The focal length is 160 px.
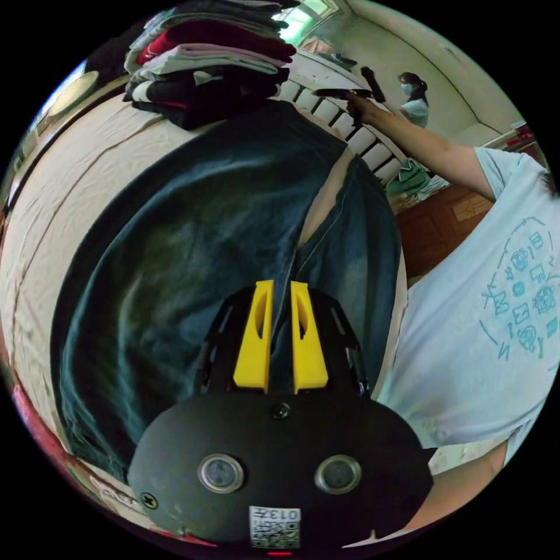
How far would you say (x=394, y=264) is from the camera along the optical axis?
0.328 metres

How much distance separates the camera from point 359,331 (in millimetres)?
245

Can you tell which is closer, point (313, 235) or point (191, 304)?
point (191, 304)

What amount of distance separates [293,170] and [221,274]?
235 mm

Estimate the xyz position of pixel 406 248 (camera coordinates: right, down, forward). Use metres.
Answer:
(1.088, -0.308, 1.181)

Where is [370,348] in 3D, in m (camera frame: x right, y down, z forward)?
(0.157, 0.115, 0.256)

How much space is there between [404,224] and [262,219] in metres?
1.335

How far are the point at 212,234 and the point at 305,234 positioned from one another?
5.34 inches

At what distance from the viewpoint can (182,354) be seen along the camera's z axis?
5.63 inches

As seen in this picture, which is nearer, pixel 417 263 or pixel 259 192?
pixel 259 192

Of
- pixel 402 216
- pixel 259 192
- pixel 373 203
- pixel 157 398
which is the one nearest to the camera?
pixel 157 398

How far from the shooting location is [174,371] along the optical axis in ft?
0.443

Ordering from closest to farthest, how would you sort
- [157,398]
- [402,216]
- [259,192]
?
[157,398], [259,192], [402,216]

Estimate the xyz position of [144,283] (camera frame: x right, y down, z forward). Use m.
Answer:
(-0.148, -0.001, 0.140)

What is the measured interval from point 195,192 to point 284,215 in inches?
5.16

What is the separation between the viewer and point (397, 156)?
630mm

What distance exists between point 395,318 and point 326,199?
28.9 cm

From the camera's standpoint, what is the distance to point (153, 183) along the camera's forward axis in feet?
0.507

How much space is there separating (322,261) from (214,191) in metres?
0.187

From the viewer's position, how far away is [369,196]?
0.351 meters

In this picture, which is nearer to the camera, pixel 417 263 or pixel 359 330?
pixel 359 330

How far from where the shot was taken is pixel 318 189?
27.2cm

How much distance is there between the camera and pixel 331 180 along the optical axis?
307 mm
